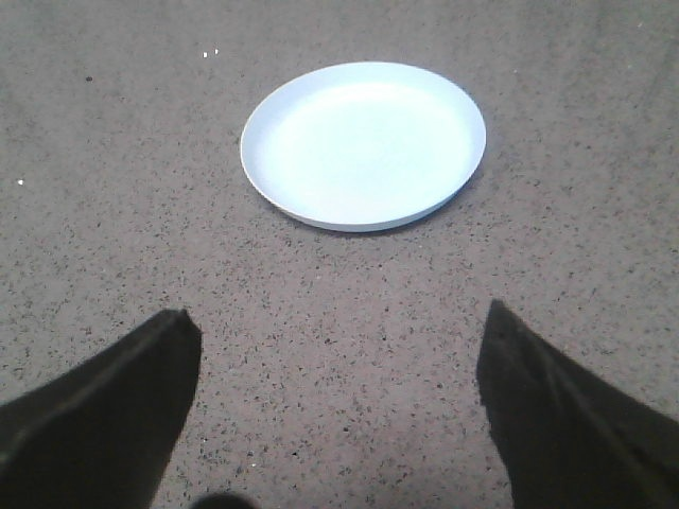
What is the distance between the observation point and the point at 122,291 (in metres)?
0.343

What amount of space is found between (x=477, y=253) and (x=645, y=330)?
3.96 inches

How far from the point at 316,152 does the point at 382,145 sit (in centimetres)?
5.2

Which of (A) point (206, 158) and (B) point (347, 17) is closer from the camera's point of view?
(A) point (206, 158)

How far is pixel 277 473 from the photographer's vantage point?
0.262 meters

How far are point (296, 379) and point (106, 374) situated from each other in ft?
0.723

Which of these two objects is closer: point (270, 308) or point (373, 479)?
point (373, 479)

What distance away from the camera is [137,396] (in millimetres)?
87

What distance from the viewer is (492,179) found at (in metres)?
0.375

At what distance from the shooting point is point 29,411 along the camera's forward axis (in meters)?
0.070

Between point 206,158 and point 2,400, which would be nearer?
point 2,400

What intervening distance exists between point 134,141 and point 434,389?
1.045 ft

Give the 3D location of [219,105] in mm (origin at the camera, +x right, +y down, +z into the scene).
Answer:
(-107, -111, 462)

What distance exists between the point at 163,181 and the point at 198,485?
0.751 ft

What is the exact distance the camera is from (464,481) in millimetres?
252

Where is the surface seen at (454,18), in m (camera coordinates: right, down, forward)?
(0.113, -0.210, 0.517)

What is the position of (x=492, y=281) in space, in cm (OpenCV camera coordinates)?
(9.4, 3.1, 32.1)

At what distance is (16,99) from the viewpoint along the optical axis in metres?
0.500

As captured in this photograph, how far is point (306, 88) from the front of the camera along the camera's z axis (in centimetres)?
44.6

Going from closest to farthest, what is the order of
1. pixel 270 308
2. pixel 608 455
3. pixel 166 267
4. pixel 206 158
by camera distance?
pixel 608 455
pixel 270 308
pixel 166 267
pixel 206 158

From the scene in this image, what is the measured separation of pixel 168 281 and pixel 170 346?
0.855 ft

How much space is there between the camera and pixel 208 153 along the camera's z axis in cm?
42.3

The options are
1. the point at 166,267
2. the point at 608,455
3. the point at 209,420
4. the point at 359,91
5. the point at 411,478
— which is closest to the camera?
the point at 608,455
